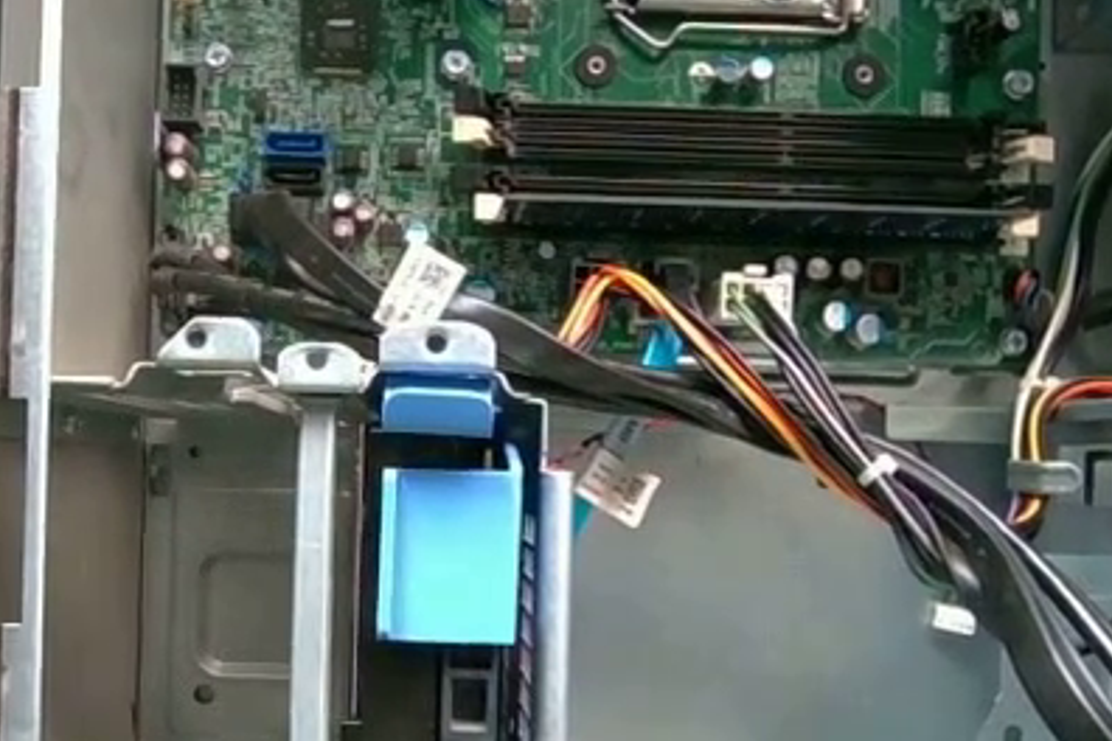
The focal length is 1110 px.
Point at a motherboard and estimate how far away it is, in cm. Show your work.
Pixel: (695, 29)
Opposite edges: (167, 68), (1040, 68)
Size in pixels = 1040 - 167 = 873 px
Real size ≈ 24.2 cm
Distance from the camera = focal length * real size / size in pixels = 1110 * 24.2 / 873 = 30.8 cm
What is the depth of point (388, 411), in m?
0.162
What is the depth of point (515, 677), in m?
0.175
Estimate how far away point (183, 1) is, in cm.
30.6
